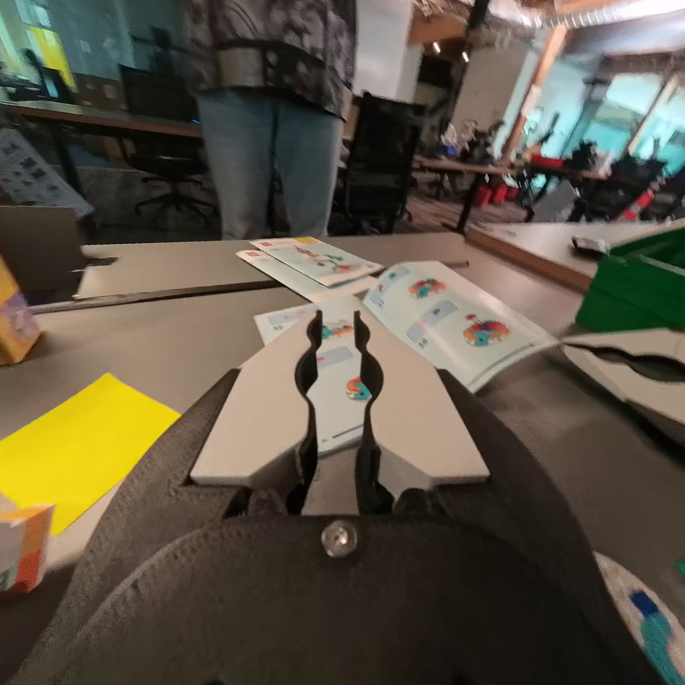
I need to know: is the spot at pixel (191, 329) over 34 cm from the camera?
no
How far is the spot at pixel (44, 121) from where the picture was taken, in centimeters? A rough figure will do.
148 cm
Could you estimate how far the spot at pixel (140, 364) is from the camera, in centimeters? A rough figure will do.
23 cm
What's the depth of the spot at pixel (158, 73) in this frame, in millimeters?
2184 mm
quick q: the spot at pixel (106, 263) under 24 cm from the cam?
no
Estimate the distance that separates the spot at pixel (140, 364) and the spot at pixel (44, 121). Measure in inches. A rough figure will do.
86 in
